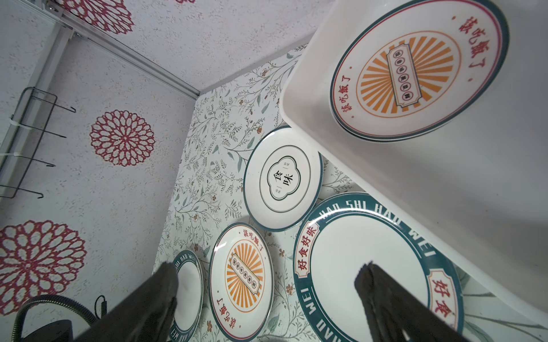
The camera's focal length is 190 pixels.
**How much is the distance from the point at (252, 123) to the point at (277, 228), in centimeters? Roughly is fine. Leave out the unit.**
25

**What depth would a depth sensor at the camera report for the point at (394, 45), in centimeters? Roughly is fine. Leave out the unit.**
27

**What distance is the point at (87, 291) from the camera at, in centimeters? Roughly is fine. Leave out the unit.**
57

**Which one is closer to the lens, the point at (358, 95) or the point at (412, 170), in this image?**
point at (412, 170)

**Is the point at (277, 228) nearer the camera than the point at (252, 123) is? Answer yes or no.**
Yes.

**The point at (433, 15) is how far from the camera, in centimeters? Roughly is fine. Leave out the unit.**
24

